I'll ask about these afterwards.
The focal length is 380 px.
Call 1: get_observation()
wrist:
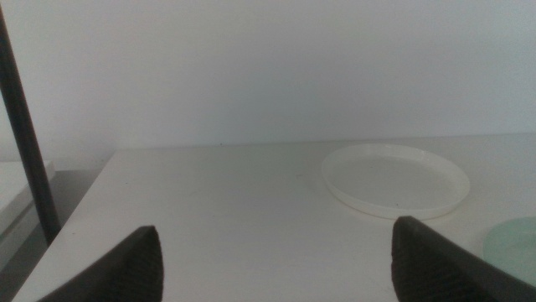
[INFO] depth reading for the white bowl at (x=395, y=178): 21.2 inches
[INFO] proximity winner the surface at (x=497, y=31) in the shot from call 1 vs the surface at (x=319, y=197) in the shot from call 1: the surface at (x=319, y=197) in the shot from call 1
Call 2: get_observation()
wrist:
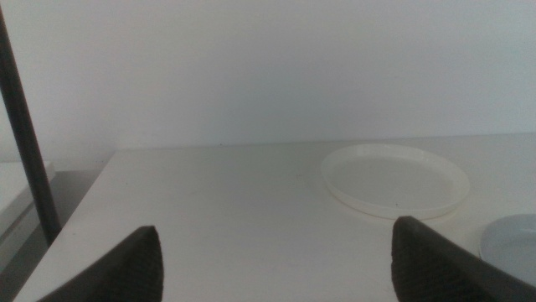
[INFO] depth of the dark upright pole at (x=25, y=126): 15.6 inches
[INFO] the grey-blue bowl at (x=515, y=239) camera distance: 16.2 inches
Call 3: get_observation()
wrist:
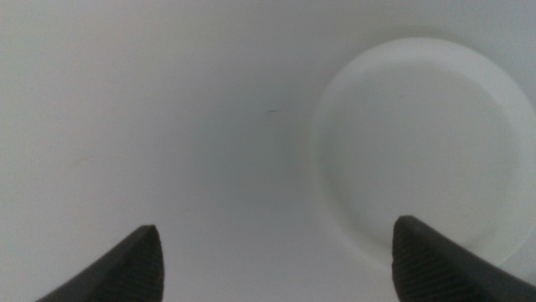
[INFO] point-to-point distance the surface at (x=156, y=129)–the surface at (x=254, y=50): 4.2 inches
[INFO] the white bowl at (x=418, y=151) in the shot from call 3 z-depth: 12.3 inches
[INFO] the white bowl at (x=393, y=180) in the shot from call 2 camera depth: 21.1 inches
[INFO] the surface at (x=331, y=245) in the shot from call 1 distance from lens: 16.2 inches
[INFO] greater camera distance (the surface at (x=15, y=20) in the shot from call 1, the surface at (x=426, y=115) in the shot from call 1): the surface at (x=426, y=115) in the shot from call 1
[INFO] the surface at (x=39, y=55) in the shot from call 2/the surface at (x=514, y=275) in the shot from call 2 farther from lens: the surface at (x=39, y=55) in the shot from call 2
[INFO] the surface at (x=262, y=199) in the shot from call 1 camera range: 19.8 inches
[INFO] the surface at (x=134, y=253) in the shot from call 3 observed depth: 3.8 inches
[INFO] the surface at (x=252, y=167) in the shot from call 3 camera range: 11.9 inches
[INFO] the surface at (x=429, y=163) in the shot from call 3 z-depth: 12.2 inches
